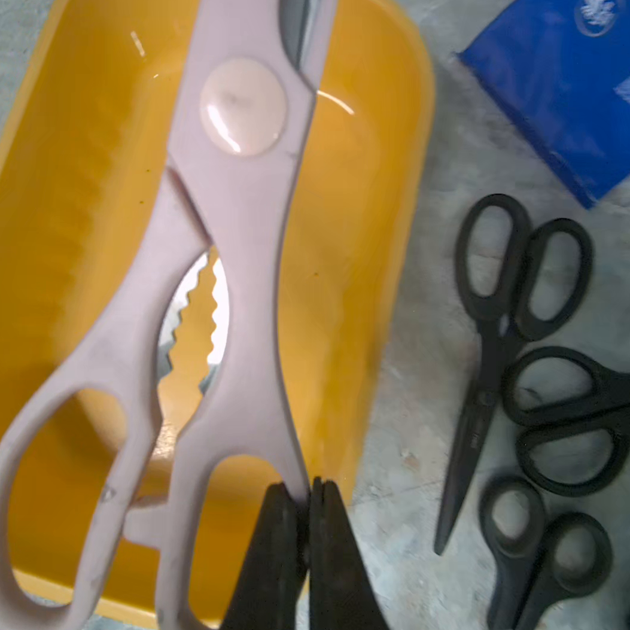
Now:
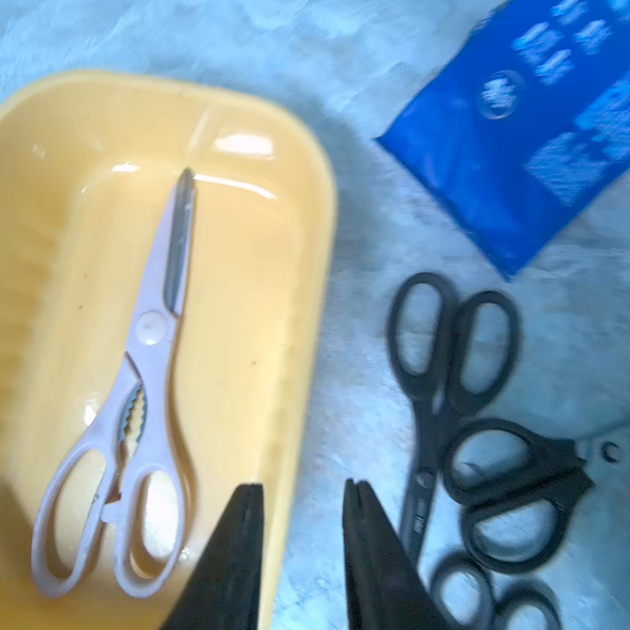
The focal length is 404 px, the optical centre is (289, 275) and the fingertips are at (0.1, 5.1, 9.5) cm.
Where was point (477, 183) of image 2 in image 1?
[564, 105]
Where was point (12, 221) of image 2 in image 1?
[82, 100]
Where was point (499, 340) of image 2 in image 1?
[569, 271]
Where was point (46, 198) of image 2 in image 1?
[115, 82]
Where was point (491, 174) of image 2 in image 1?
[580, 96]
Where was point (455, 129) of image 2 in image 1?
[546, 46]
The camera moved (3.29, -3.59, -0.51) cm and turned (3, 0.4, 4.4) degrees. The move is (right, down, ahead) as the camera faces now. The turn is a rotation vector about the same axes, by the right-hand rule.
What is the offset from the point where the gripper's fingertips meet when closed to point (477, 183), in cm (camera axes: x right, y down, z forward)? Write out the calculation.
Match in image 1: (564, 105)
Lens distortion: small
With the camera's turn undone = (564, 105) rotated by (-3, -0.4, -4.4) degrees = (541, 110)
Shift in y = 110 - 183 = -73 px
Pixels from centre = 110 - 275 = -165 px
Depth = (focal length * move down - pixels from centre * move ahead) / shift = (404 * (-3.59) - (-165) * (-0.51)) / (-73) = (-1450.36 - 84.15) / (-73) = -1534.51 / (-73) = 21.0 cm
Right of the camera ~ 9.8 cm
Down from the camera ~ -4.5 cm
Offset = (right, down, depth) - fingertips = (9.8, -4.5, 21.0) - (0.1, 5.1, 9.5) = (9.7, -9.6, 11.5) cm
Would the fingertips close on that exact spot? no
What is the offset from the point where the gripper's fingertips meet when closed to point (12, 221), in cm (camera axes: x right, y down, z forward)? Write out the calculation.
Match in image 1: (82, 100)
Lens distortion: small, but non-square pixels can throw off triangulation
Depth by eye ~ 19.6 cm
Right of the camera = (x - centre x) * depth / focal length = (12 - 289) * 19.6 / 404 = -13.4 cm
Down from the camera = (y - centre y) * depth / focal length = (221 - 275) * 19.6 / 404 = -2.6 cm
Offset = (right, down, depth) - fingertips = (-13.4, -2.6, 19.6) - (0.1, 5.1, 9.5) = (-13.5, -7.7, 10.1) cm
Would the fingertips close on that exact spot? no
